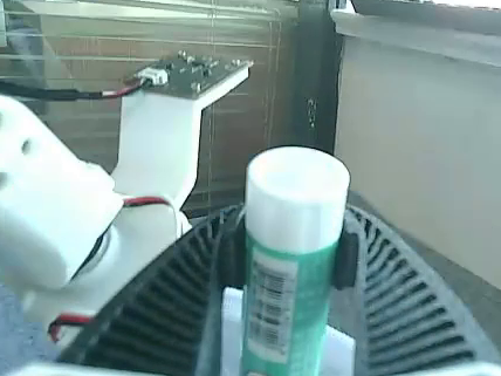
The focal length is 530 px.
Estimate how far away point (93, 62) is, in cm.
62.8
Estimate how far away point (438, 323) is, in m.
0.088
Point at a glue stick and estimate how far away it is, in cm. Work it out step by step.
Position in the image: (297, 185)
Edges: (247, 269), (332, 277)
Apparent span = sqrt((332 - 247)^2 + (277 - 269)^2) = 85 px
True span: about 1.8 cm
Distance = focal length * true span / apparent span = 530 * 1.8 / 85 = 11.2 cm
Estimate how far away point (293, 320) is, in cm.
11.5
